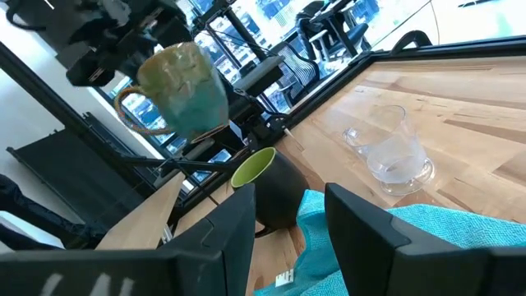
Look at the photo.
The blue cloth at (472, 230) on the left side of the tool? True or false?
False.

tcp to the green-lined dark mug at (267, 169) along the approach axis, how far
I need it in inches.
9.4 in.

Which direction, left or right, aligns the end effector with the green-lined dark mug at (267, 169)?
Left.

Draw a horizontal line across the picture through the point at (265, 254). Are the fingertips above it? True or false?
True.

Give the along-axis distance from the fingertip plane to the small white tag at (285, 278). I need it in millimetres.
Still 150 mm.

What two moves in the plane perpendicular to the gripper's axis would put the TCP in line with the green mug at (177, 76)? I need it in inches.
The alignment correction needed for the green mug at (177, 76) in the tool frame is 5.0 in left and 0.9 in up.

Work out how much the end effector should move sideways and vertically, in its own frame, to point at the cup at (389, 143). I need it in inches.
Aligning the claw with the cup at (389, 143) in the tool frame takes 4.9 in right and 1.7 in down.

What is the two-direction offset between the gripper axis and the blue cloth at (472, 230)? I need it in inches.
The sideways and vertical offset from the gripper's axis to the blue cloth at (472, 230) is 5.9 in right and 3.1 in down.

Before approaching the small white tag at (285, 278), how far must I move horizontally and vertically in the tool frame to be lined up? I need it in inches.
The sideways and vertical offset from the gripper's axis to the small white tag at (285, 278) is 0.4 in right and 8.0 in down.

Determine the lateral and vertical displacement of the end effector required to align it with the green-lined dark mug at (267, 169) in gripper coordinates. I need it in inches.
It's 0.5 in left and 3.9 in down in the gripper's frame.

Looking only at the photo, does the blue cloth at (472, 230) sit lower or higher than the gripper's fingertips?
In the photo, the blue cloth at (472, 230) appears lower than the gripper's fingertips.

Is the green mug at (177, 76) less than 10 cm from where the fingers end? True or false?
False.

